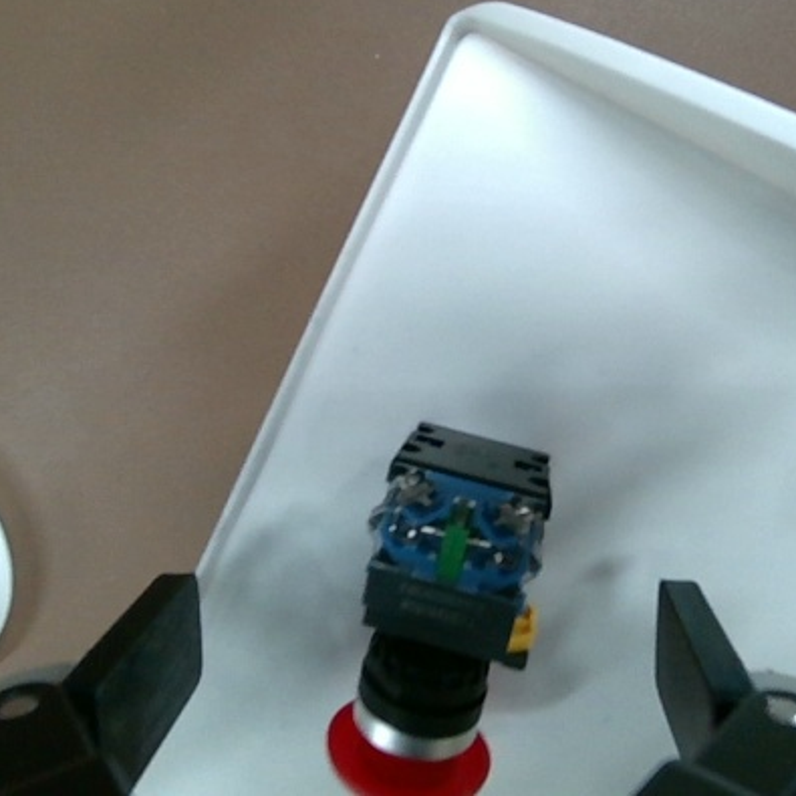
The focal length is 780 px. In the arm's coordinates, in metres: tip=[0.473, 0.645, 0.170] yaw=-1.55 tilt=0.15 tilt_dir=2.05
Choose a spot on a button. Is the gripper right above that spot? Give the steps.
Button: pixel (450, 565)
Spot straight below the gripper: (436, 594)
Offset right in the picture ≈ 0.003 m
Offset up in the picture ≈ 0.006 m
Picture right, in the arm's axes = (cos(yaw), sin(yaw)) = (cos(-1.55), sin(-1.55)) = (0.021, -1.000)
Picture up, in the arm's axes = (-sin(yaw), cos(yaw)) = (1.000, 0.021)
Move = offset right × picture right + offset up × picture up = 0.003 × (0.021, -1.000) + 0.006 × (1.000, 0.021) = (0.006, -0.003) m
Target = tip + move = (0.473, 0.645) + (0.006, -0.003) = (0.479, 0.642) m
Distance to move = √(0.006² + (-0.003)²) = 0.007 m
Lined up (within 0.02 m)? 0.007 < 0.02, so yes
